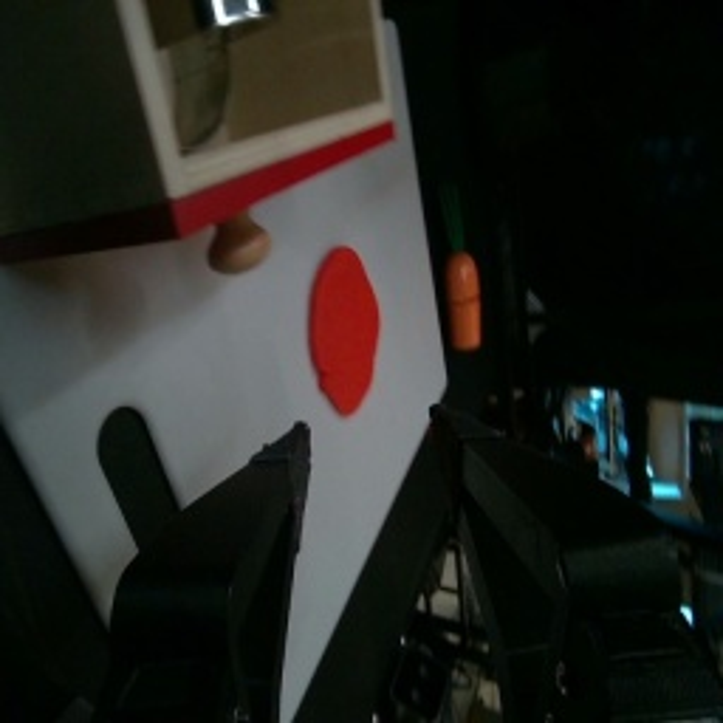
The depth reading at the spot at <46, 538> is 148 millimeters.
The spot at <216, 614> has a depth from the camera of 61 millimeters.
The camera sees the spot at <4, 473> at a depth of 137 millimeters.
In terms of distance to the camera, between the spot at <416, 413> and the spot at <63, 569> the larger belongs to the spot at <416, 413>.
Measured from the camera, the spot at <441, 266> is 430 millimeters away.
